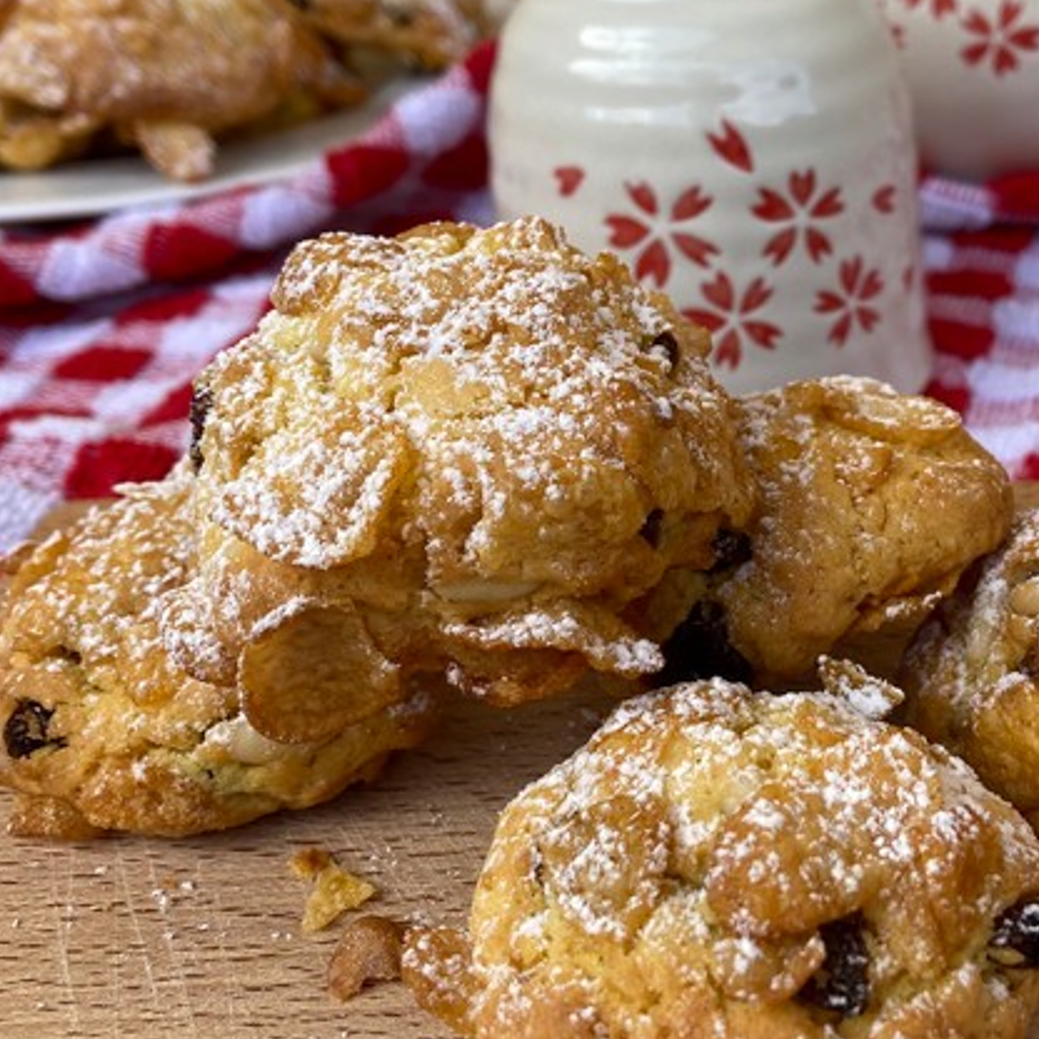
<question>Find the depth of the cornflake cookie seen at column 448, row 475.</question>
<answer>10.9 inches.</answer>
<question>Distance of the spot at column 243, row 510 from the lens?</question>
<answer>11.1 inches.</answer>
<question>From where this photo was taken, how far away is the spot at column 418, row 952?</question>
<answer>11.0 inches.</answer>
<question>Please estimate how far the spot at column 418, row 952 lies from the cornflake cookie seen at column 448, row 475.</question>
<answer>1.8 inches.</answer>
<question>Find the distance between the spot at column 690, row 900 and the camera.</question>
<answer>10.5 inches.</answer>
